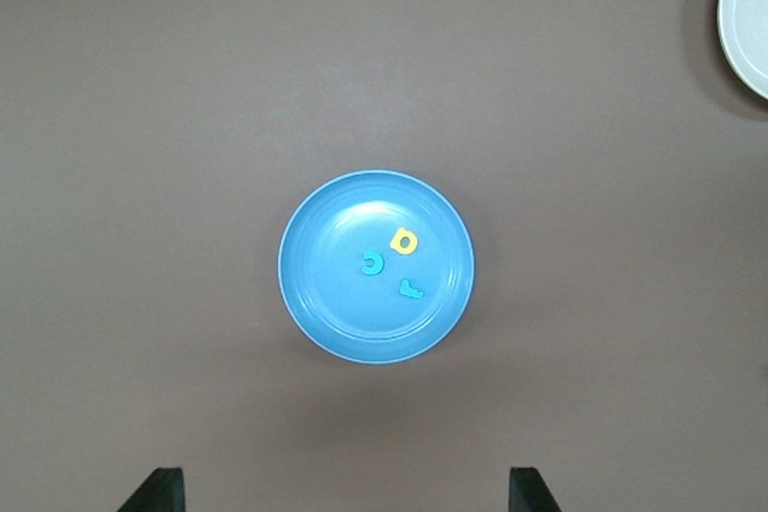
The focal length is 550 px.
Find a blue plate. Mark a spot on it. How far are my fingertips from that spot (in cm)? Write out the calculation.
Where the fingertips would meet: pixel (348, 479), depth ≈ 16.4 cm
Blue plate: pixel (376, 254), depth ≈ 56.8 cm
Forward = object depth - fingertip depth = 56.8 - 16.4 = 40.4 cm
Right of the fingertips ≈ 0.4 cm
Down from the fingertips ≈ -8.0 cm
Straight-line distance = sqrt(forward^2 + right^2 + down^2) = sqrt(40.4^2 + 0.4^2 + (-8.0)^2) = 41.2 cm
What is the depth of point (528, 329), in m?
0.591
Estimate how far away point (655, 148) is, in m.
0.567
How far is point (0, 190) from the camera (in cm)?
56.4
